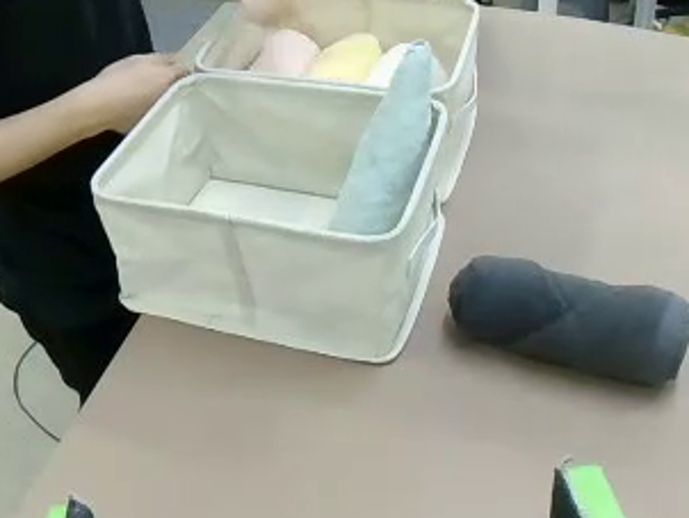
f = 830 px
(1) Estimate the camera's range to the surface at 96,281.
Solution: 37.6in
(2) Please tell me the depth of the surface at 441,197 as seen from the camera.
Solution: 34.1in
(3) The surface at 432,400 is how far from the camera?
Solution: 27.2in
